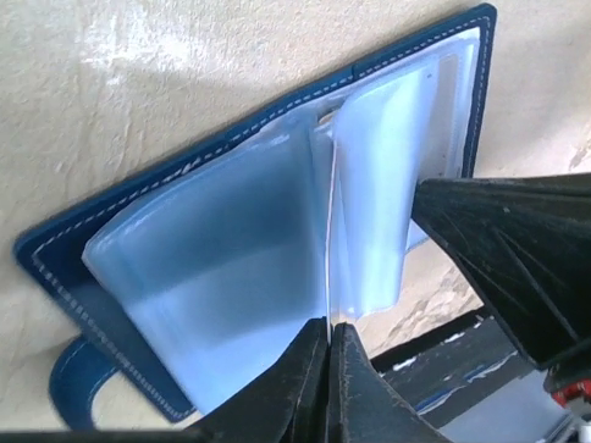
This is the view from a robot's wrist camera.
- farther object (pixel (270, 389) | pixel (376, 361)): Pixel (376, 361).
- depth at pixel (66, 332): 15.6 cm.
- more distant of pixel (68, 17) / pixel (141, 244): Pixel (141, 244).
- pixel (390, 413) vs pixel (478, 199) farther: Pixel (478, 199).
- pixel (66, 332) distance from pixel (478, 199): 13.6 cm.
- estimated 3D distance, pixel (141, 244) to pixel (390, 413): 9.0 cm.
